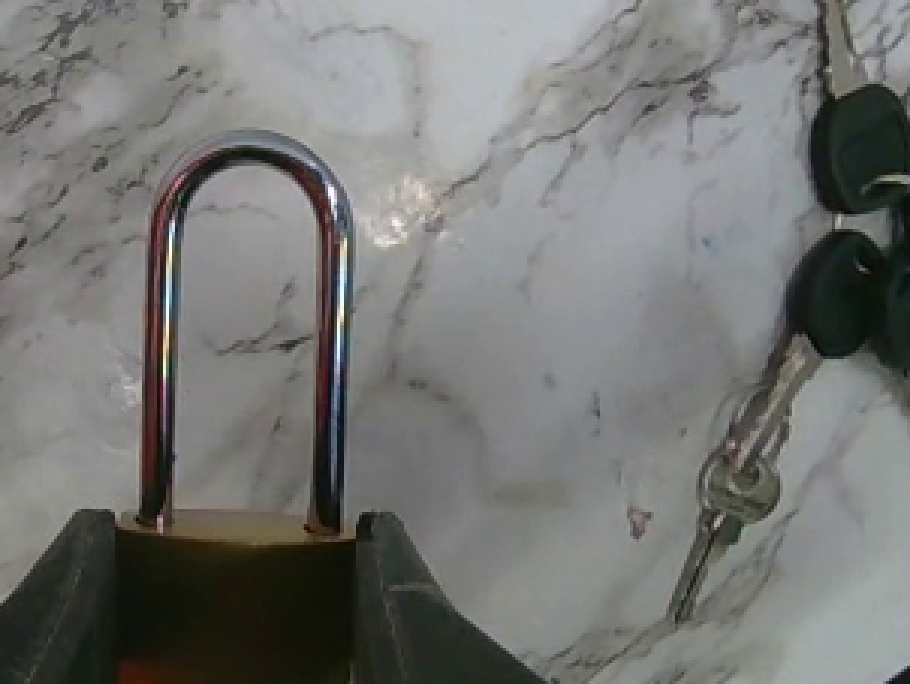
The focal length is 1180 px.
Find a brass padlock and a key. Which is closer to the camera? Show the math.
Brass padlock: at (236, 601), depth ≈ 14.0 cm
Key: at (860, 137), depth ≈ 26.8 cm
Compare the depths: 14.0 < 26.8
Answer: brass padlock
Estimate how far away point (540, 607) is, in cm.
26.3
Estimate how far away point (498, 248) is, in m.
0.24
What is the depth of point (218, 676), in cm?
14.2
